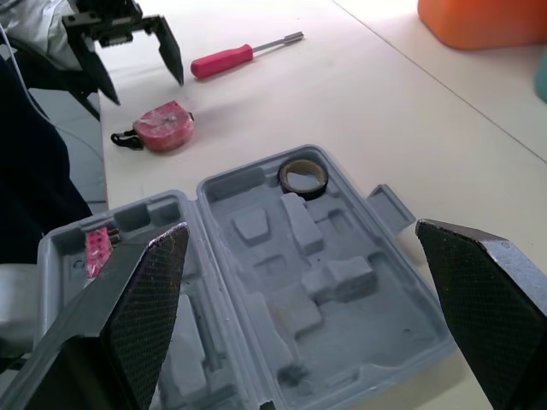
- Tell me how wide the tape roll is. Round it. Use a full sentence.
- Side to side, the width of the tape roll is about 4 centimeters.
- what is distance of the tape roll to the camera
Round it. Use a full sentence.
- The estimated depth of the tape roll from the camera is 30 centimeters.
